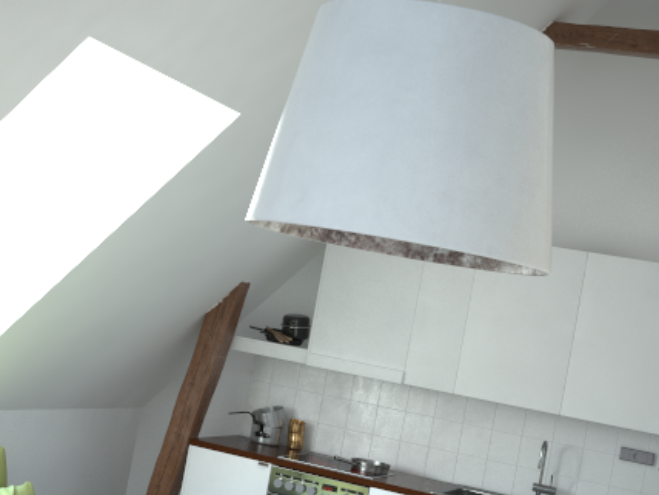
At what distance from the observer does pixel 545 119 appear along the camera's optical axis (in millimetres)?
2992

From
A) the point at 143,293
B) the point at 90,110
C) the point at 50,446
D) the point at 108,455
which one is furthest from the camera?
the point at 108,455

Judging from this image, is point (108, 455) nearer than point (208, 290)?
No

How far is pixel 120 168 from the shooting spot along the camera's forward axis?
248 inches

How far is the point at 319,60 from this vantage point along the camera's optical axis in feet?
9.76

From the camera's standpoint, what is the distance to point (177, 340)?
322 inches

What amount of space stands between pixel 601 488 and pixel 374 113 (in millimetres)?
5499

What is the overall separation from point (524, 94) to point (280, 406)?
573cm

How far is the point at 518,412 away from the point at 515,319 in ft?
2.28

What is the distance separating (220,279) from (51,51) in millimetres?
3228

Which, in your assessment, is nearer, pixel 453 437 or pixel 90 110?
pixel 90 110

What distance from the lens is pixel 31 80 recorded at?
4.77 metres

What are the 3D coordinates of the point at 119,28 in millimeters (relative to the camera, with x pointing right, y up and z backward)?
(-754, 784, -4864)

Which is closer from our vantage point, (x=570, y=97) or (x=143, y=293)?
(x=143, y=293)

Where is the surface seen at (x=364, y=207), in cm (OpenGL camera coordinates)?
(7, 8, -279)

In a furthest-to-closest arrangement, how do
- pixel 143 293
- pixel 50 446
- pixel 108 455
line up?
pixel 108 455 → pixel 50 446 → pixel 143 293

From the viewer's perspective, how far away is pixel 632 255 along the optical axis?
7.97 m

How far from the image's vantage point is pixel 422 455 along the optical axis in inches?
324

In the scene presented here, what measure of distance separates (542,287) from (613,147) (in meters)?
1.02

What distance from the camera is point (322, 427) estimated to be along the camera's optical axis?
332 inches

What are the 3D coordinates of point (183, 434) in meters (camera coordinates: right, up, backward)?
(-0.86, -1.11, -8.06)

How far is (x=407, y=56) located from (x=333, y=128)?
21 centimetres

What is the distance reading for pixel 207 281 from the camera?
766 centimetres
